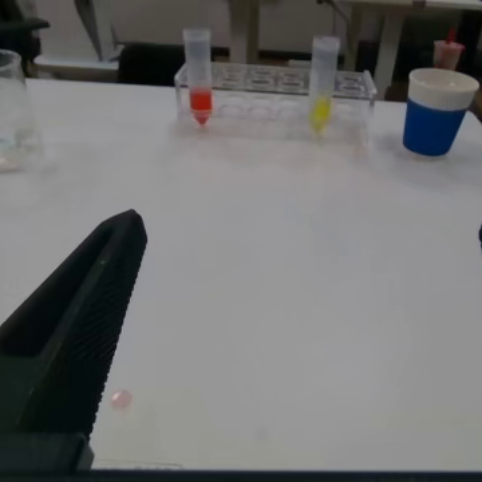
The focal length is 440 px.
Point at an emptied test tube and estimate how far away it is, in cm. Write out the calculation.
Pixel: (196, 35)
Edges: (196, 28), (204, 124)
Size in pixels = √((204 - 196)² + (124 - 28)²) = 96 px
Physical size ≈ 11.5 cm
Depth = focal length · physical size / size in pixels = 440 · 11.5 / 96 = 52.7 cm
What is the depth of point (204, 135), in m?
0.555
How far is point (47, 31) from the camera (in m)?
2.016
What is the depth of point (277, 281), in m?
0.358
